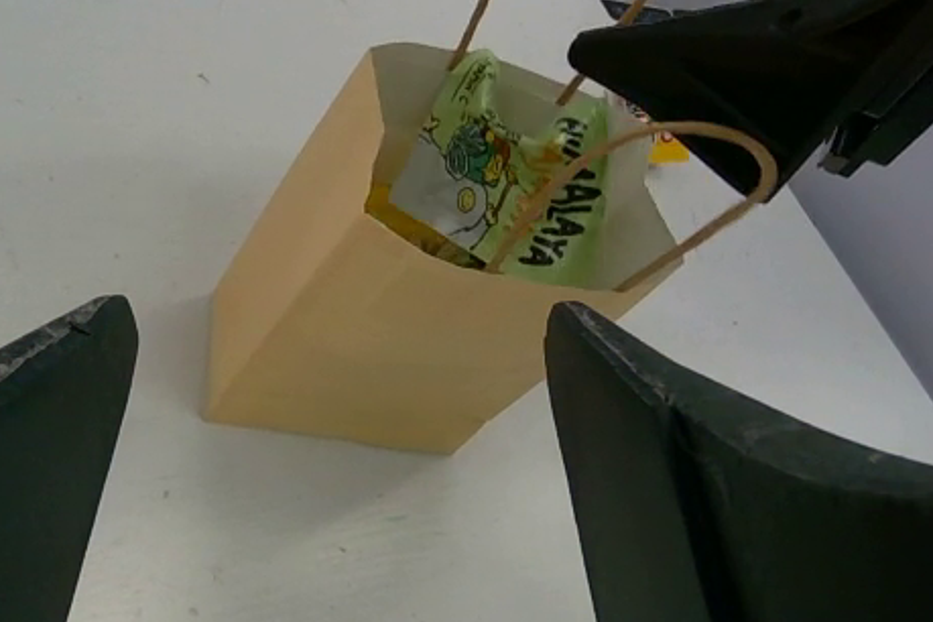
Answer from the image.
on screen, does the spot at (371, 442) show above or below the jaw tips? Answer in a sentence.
In the picture, the spot at (371, 442) is below the jaw tips.
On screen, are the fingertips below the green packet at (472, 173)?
Yes.
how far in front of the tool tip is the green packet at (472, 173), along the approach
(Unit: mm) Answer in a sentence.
Counting only the direction the gripper points, the green packet at (472, 173) is ahead of the jaw tips by 140 millimetres.
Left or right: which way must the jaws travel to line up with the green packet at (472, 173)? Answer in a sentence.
With the gripper as reference, the green packet at (472, 173) sits to the right.
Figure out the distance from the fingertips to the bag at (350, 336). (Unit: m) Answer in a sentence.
The bag at (350, 336) is located 0.182 metres from the end effector's fingertips.
